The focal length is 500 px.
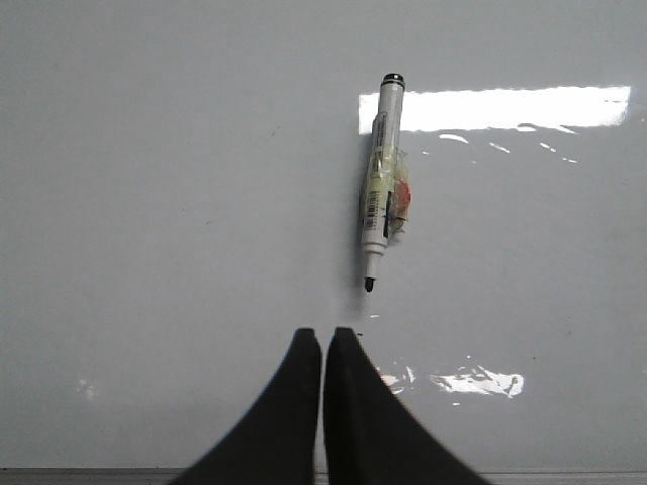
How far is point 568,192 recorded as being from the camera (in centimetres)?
31.3

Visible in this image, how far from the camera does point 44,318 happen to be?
277 mm

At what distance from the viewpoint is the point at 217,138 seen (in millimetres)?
318

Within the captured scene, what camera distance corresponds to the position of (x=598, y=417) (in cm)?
27.3

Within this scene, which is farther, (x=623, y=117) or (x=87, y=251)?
(x=623, y=117)

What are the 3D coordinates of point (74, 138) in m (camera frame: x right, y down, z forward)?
(-0.156, -0.052, 0.314)

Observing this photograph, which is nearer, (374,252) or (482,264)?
(374,252)

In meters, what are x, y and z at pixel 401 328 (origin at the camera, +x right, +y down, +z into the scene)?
(0.044, 0.060, 0.283)

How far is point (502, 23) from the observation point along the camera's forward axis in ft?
1.153

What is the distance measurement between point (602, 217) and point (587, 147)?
48mm

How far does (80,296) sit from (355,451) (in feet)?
0.839

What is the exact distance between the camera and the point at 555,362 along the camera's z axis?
28.1 centimetres

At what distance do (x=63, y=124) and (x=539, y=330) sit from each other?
0.314 m

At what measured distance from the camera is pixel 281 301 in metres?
0.285

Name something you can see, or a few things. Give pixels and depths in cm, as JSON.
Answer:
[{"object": "uncapped marker", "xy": [381, 182], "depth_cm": 28.6}]

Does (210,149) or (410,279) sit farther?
(210,149)

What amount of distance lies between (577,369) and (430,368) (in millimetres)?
83

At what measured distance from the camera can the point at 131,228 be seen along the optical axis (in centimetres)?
29.6
